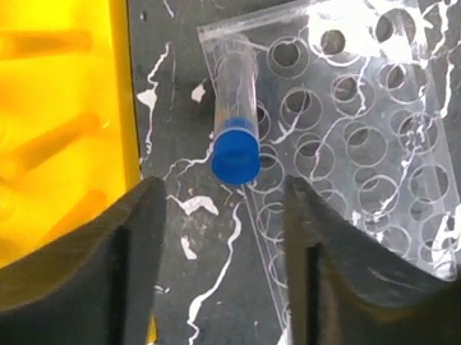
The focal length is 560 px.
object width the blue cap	1.2 cm
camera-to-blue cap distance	14.0 cm
